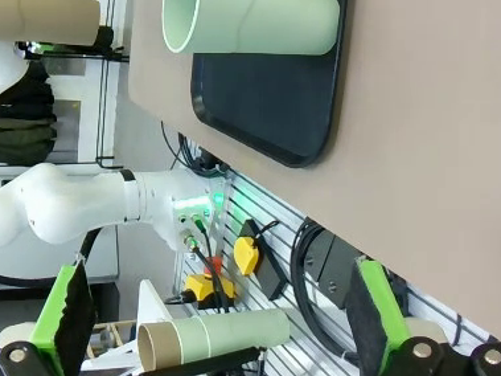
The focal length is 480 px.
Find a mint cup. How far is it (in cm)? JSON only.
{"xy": [224, 8], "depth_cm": 38.3}
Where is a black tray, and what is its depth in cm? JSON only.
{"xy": [271, 101], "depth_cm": 56.7}
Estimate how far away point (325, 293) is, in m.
0.68
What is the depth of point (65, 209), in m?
0.87
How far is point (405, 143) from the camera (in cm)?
38.1
